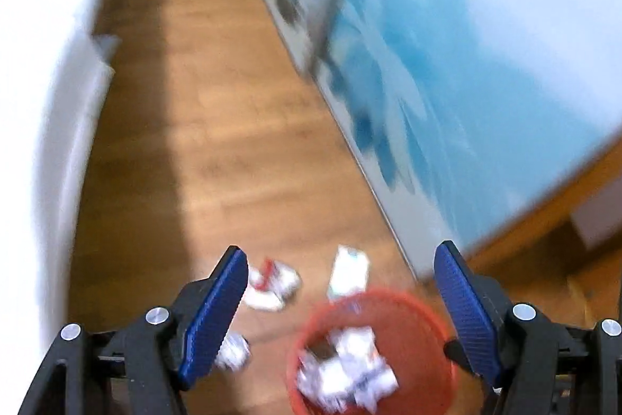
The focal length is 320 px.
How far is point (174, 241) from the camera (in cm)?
68.9
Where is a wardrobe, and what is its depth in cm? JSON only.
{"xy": [472, 16], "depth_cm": 50.7}
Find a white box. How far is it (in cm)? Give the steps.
Pixel: (348, 267)
Endpoints: (331, 271), (368, 279)
Span in pixels = √((368 - 331)² + (279 - 271)²) = 38 px
Real span ≈ 9.6 cm
Distance from the camera = focal length · real span / span in pixels = 320 · 9.6 / 38 = 80.8 cm
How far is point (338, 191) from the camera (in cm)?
91.0
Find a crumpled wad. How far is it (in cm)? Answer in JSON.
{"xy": [233, 353], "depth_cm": 57.6}
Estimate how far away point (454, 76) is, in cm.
59.0
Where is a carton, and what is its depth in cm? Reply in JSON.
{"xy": [270, 283], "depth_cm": 69.9}
